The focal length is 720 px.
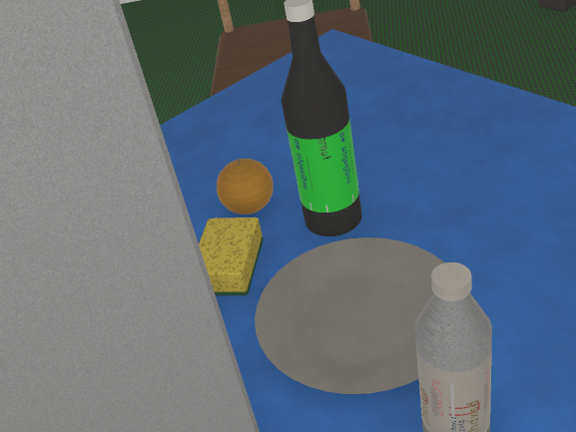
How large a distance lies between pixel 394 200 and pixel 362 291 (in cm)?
17.6

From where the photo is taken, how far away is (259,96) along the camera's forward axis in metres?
1.242

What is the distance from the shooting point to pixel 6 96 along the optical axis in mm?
334

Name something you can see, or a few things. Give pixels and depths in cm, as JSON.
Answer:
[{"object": "bottle", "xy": [454, 363], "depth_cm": 58.2}, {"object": "plate", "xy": [347, 314], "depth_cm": 81.1}, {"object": "sponge", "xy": [231, 253], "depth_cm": 87.2}]

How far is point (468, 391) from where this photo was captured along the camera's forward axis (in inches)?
23.84

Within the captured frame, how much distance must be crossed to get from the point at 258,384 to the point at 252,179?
0.967 feet

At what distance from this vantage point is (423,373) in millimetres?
616

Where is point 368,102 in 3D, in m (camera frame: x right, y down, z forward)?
(0.130, -0.183, 1.165)

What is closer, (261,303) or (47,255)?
(47,255)

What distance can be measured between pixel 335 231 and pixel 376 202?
0.270 feet

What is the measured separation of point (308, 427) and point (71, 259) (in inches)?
15.34

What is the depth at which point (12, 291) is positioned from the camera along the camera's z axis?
394 mm

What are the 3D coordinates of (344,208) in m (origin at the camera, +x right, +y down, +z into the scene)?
(0.071, -0.010, 0.902)

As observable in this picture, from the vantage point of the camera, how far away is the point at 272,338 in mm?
788

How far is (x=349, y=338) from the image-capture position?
30.84 inches

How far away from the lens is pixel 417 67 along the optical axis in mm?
1225
